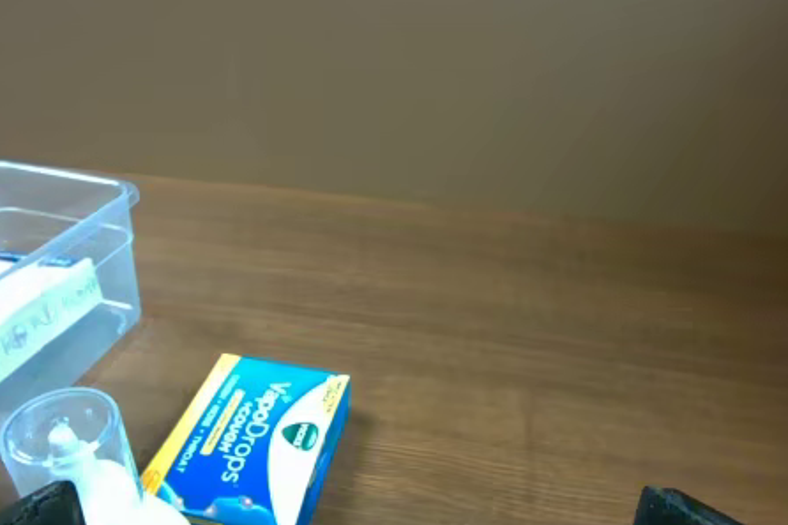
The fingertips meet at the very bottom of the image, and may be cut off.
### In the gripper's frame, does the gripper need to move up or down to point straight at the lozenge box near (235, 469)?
Down.

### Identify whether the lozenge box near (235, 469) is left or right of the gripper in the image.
Left.

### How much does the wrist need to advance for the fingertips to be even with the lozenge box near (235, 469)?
146 millimetres.

